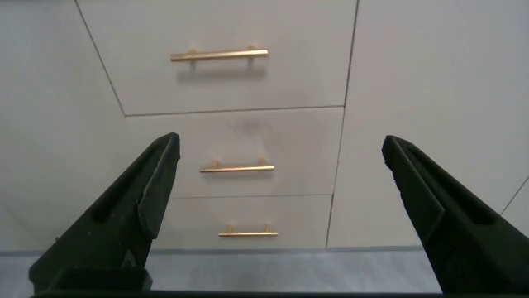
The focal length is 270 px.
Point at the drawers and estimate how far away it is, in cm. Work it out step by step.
Pixel: (231, 87)
Edge pixels: (102, 57), (347, 57)
Span in the image = 347 - 102 = 245 px
Physical span: about 37.4 cm
Distance from the camera = focal length * physical span / span in the image = 270 * 37.4 / 245 = 41.2 cm
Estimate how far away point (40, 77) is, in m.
0.436
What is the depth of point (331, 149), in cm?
49.8
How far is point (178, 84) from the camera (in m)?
0.434
